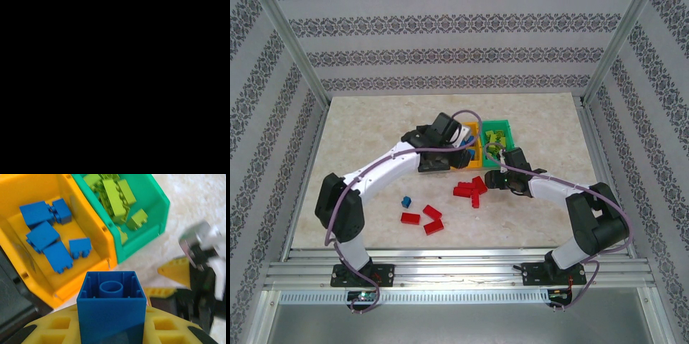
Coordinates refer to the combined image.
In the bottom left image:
Is the orange-yellow bin @ [84, 220] rightward of where the gripper currently is? (yes/no)
Answer: No
How far does the hand need to go straight ahead to be even with the orange-yellow bin @ [84, 220]?
Answer: 153 millimetres
How much up or down, in gripper terms, separates the jaws' aim from the orange-yellow bin @ [84, 220]?
Answer: Up: 33 millimetres
